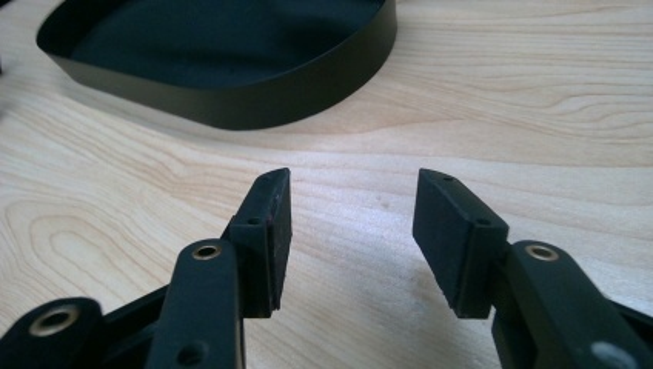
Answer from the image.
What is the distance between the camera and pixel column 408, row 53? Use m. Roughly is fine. 0.19 m
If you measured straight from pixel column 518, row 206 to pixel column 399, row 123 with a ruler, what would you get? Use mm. 63 mm
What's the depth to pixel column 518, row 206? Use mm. 123 mm
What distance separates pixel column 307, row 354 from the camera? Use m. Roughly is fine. 0.11 m
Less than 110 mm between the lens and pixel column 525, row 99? no
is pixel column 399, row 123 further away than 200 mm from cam no
